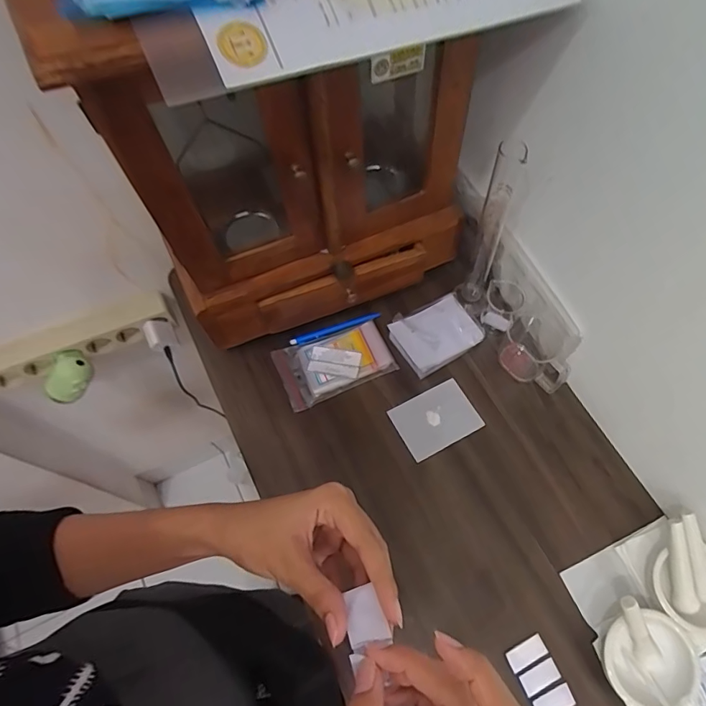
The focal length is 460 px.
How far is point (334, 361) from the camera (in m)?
0.647
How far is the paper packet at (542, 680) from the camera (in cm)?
51.2
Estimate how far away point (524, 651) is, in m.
0.518
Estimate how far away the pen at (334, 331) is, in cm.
68.2
